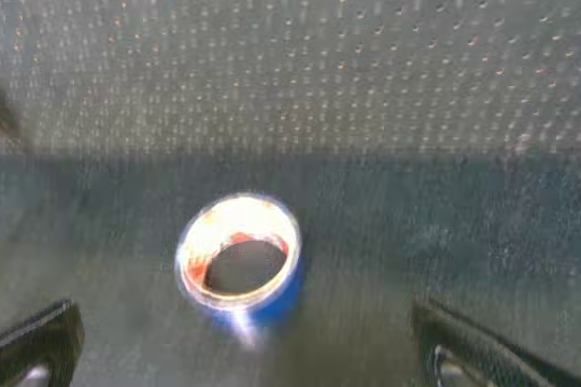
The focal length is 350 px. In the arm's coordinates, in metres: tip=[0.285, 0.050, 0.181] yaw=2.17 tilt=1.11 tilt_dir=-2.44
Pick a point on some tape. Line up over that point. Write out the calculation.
Tape: at (241, 263)
Going straight down, the gripper lands at: (297, 383)
Offset right in the picture ≈ -0.042 m
Offset up in the picture ≈ 0.091 m
Picture right, in the arm's axes = (cos(yaw), sin(yaw)) = (cos(2.17), sin(2.17)) = (-0.564, 0.826)
Picture up, in the arm's axes = (-sin(yaw), cos(yaw)) = (-0.826, -0.564)
Move = offset right * picture right + offset up * picture up = -0.042 * (-0.564, 0.826) + 0.091 * (-0.826, -0.564) = (-0.051, -0.086) m
Goal = tip + move = (0.285, 0.050) + (-0.051, -0.086) = (0.234, -0.036) m
Distance to move = sqrt((-0.051)^2 + (-0.086)^2) = 0.100 m
Lined up already (within 0.02 m)? 0.100 >= 0.02, so no
